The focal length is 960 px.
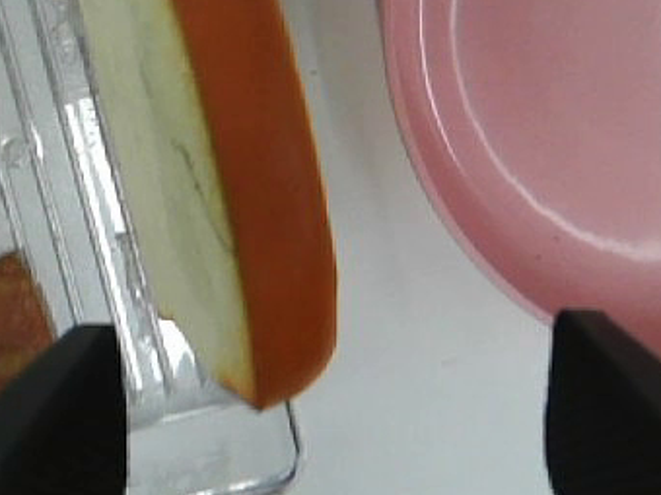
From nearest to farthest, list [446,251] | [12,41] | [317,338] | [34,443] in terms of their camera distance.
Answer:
1. [34,443]
2. [317,338]
3. [12,41]
4. [446,251]

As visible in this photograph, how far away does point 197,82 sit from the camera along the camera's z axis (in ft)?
0.53

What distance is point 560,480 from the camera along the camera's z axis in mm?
120

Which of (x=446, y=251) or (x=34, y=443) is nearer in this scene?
(x=34, y=443)

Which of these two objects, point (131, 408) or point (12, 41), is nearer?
point (12, 41)

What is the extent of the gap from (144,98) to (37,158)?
0.10 metres

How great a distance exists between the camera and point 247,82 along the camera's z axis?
6.36 inches

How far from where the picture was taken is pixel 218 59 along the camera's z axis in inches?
6.32

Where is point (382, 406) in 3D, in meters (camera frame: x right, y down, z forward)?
(0.017, 0.051, 0.319)

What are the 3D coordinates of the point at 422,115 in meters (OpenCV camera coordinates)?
(0.028, -0.039, 0.283)

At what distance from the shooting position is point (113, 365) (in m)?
0.12

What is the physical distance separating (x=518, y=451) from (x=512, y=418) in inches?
0.45

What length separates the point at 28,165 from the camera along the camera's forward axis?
0.957 ft

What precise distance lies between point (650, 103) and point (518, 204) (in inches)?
2.08

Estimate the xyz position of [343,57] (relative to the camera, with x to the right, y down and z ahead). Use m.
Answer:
(0.004, -0.059, 0.294)

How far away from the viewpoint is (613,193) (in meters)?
0.31

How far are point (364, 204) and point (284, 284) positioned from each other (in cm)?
13.8

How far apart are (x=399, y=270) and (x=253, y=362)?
13.9 centimetres

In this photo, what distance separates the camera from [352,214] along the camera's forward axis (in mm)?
305

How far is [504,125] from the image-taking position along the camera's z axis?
0.30 metres

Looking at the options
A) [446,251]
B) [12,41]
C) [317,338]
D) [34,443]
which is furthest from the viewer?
[446,251]

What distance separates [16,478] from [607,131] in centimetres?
24.9

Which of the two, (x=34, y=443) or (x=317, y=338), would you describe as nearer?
(x=34, y=443)
